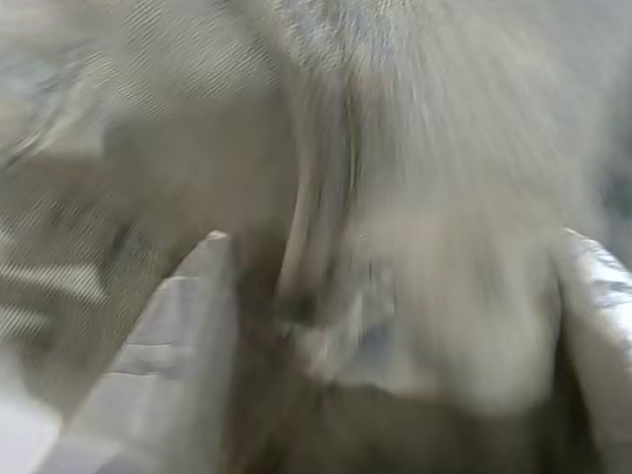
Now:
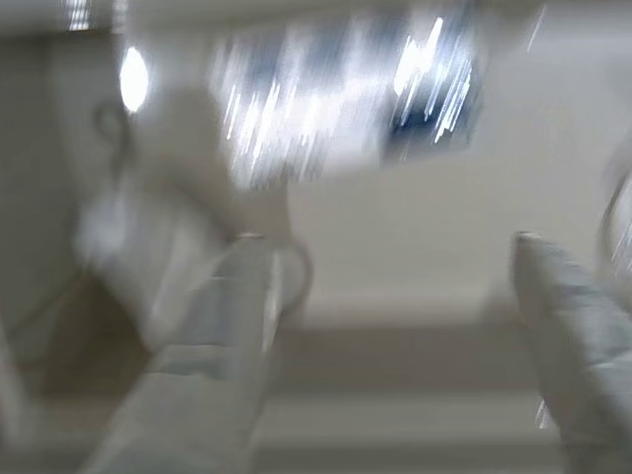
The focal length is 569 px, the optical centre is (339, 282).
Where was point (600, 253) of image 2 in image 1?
out of view
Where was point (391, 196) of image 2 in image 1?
out of view
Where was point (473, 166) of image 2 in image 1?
out of view
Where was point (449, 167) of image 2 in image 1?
out of view
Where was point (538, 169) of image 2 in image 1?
out of view
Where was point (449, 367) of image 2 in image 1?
out of view
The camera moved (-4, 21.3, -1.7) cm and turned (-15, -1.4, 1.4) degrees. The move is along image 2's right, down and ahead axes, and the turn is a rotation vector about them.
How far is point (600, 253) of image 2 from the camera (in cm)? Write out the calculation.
Match in image 1: out of view, so can't triangulate
Depth by eye ≈ 49.8 cm
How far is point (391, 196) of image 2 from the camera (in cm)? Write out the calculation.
Match in image 1: out of view, so can't triangulate
Depth by eye ≈ 49.1 cm
